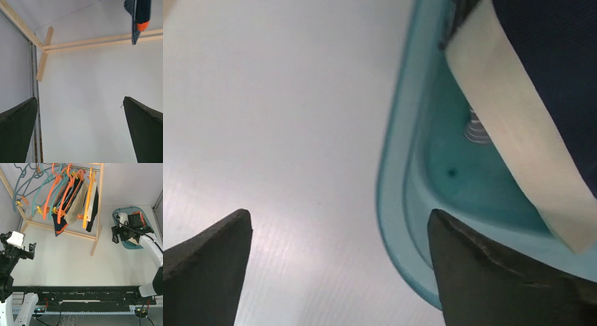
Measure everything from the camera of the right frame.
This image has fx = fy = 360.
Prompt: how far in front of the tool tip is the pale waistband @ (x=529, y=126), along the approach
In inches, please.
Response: 2.7

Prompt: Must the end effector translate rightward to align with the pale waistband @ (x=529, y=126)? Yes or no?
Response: yes

